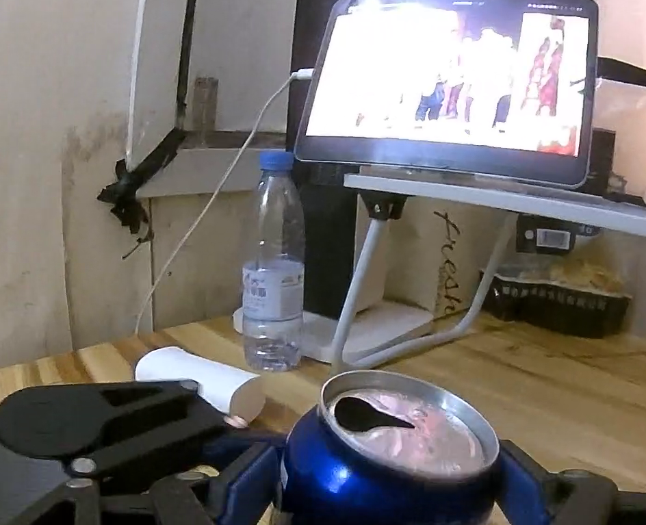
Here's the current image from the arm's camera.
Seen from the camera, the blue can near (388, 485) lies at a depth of 110 millimeters.
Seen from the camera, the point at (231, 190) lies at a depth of 701 millimeters.
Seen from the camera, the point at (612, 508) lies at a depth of 72 millimeters.
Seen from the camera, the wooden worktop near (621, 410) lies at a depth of 442 millimeters.
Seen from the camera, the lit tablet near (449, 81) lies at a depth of 390 millimeters.
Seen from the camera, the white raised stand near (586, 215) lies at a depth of 279 millimeters.
